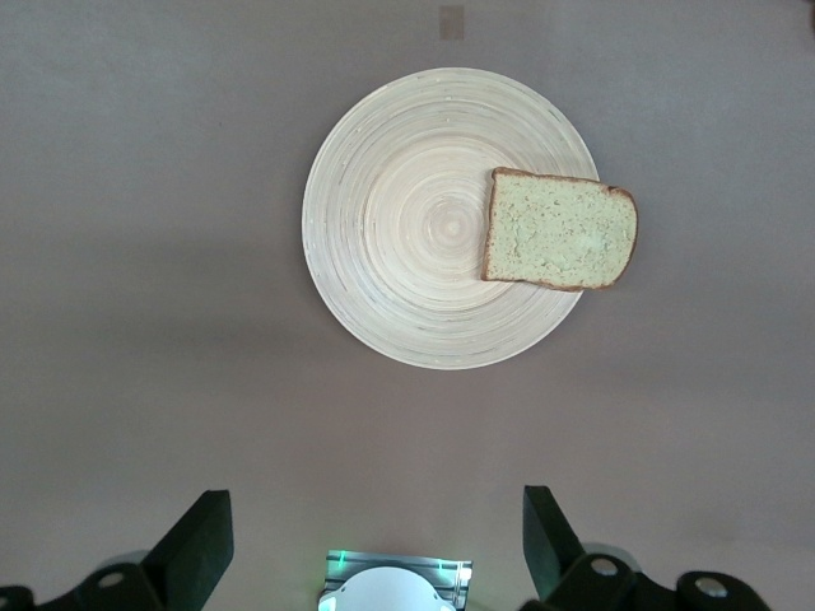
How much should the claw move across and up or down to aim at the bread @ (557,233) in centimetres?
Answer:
right 15.3 and up 11.0
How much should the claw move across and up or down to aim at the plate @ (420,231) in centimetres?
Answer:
right 2.0 and up 11.5
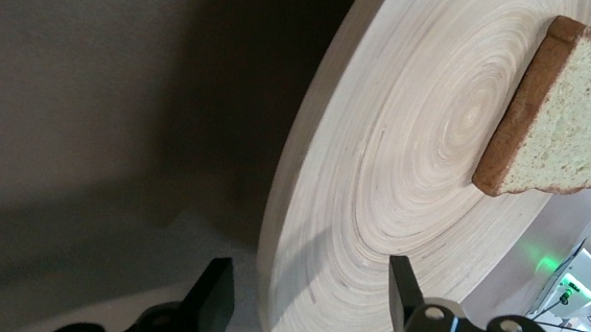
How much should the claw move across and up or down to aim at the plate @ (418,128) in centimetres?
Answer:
right 4.9 and up 5.6
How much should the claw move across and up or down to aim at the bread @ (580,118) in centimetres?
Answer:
right 16.5 and up 5.6
